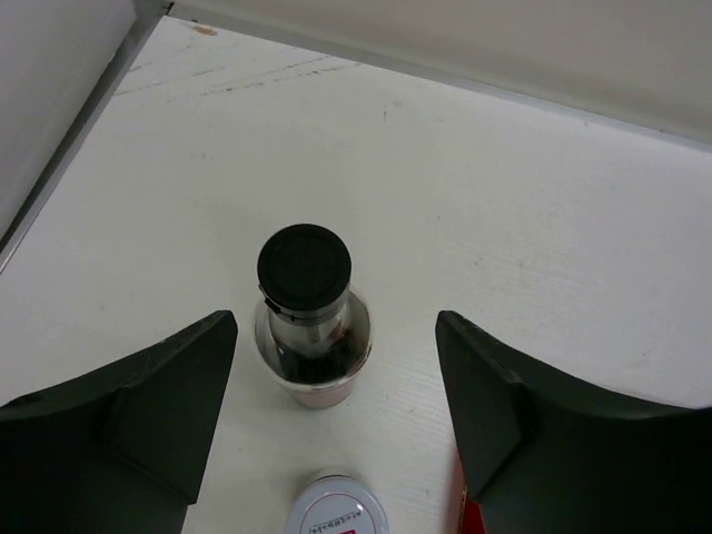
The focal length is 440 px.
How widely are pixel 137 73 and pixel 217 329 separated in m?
0.466

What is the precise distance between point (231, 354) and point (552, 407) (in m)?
0.111

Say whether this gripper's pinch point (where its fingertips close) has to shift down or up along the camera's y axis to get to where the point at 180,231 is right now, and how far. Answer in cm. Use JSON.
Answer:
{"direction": "up", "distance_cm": 5.6}

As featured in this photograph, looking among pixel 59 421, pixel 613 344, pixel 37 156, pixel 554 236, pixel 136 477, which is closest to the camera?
pixel 59 421

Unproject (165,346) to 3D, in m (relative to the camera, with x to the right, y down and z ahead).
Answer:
(-0.045, 0.018, 0.108)

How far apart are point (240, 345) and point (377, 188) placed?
203 millimetres

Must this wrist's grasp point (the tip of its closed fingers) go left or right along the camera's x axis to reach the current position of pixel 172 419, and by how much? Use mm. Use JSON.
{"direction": "left", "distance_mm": 36}

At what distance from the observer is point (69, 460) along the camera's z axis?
6.4 centimetres

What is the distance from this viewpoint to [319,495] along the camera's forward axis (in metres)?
0.256

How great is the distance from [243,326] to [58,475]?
328mm

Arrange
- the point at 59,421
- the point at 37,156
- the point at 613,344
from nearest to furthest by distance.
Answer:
1. the point at 59,421
2. the point at 613,344
3. the point at 37,156

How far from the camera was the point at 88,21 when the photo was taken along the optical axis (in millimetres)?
498

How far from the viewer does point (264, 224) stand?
42.2cm

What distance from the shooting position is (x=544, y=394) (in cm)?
7.6

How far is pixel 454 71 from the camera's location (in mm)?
507

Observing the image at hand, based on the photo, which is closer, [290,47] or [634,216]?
[634,216]

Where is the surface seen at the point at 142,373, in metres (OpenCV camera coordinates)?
(-0.043, 0.021, 0.090)

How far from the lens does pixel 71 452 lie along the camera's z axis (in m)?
0.065

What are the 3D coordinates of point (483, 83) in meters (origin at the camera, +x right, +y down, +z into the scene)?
(0.157, -0.219, 0.498)

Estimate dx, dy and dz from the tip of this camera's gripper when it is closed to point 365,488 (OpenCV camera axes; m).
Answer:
(0.015, 0.114, 0.111)

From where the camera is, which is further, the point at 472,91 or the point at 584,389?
the point at 472,91

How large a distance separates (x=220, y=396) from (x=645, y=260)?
0.445m

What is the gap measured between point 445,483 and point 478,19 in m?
0.450

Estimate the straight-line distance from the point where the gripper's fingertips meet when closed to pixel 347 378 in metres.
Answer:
0.085

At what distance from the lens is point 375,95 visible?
19.02 inches

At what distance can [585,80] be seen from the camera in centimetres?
47.5

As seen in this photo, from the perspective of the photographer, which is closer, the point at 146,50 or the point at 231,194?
the point at 231,194
